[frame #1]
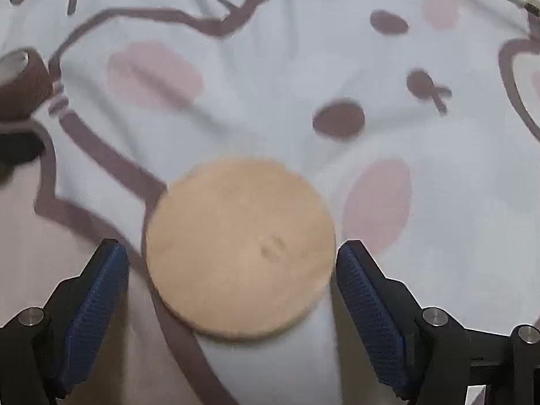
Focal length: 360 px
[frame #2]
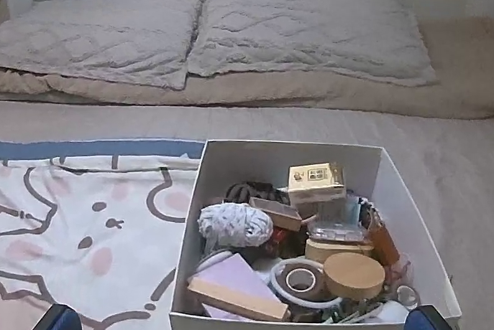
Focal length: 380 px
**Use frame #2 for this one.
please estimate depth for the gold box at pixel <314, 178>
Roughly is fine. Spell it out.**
nineteen inches

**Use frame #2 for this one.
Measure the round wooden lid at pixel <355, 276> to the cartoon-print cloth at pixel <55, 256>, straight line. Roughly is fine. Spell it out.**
fifteen inches

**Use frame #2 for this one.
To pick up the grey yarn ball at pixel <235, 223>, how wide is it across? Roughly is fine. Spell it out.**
two inches

